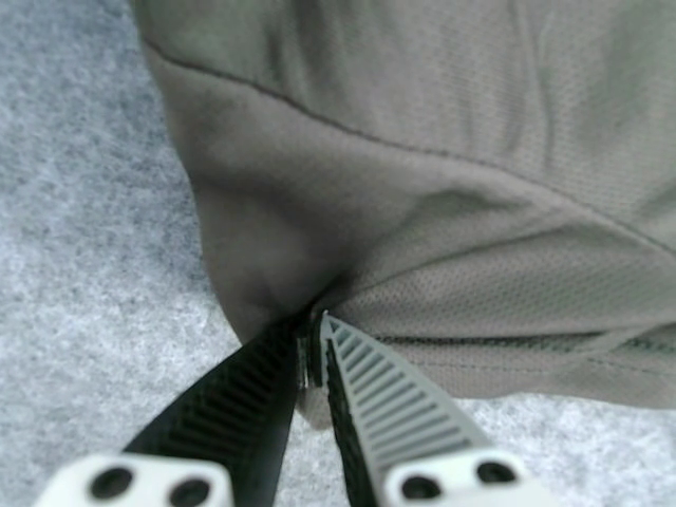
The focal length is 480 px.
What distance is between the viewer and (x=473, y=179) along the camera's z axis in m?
0.111

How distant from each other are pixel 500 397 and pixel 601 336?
3.0 centimetres

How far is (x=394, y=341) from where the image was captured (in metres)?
0.125

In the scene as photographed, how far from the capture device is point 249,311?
0.124 m

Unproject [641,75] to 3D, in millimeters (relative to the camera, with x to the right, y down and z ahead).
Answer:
(70, -39, 107)

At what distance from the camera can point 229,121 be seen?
10.6 cm

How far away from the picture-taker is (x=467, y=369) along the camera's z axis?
0.126m

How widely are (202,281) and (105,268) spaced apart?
0.95 inches

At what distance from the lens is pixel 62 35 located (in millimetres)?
100

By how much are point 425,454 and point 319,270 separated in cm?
5.3

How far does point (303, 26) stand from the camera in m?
0.104

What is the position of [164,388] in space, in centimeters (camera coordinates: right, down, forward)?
(-4.6, 3.9, 13.4)

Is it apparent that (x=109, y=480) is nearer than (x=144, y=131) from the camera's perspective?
Yes

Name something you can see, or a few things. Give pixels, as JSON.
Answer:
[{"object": "olive shirt", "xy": [423, 202]}]

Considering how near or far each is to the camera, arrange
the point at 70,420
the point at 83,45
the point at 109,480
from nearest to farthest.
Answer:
the point at 109,480 → the point at 83,45 → the point at 70,420

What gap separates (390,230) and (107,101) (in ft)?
0.229

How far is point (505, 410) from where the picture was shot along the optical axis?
0.135 meters

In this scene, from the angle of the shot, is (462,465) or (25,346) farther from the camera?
(25,346)
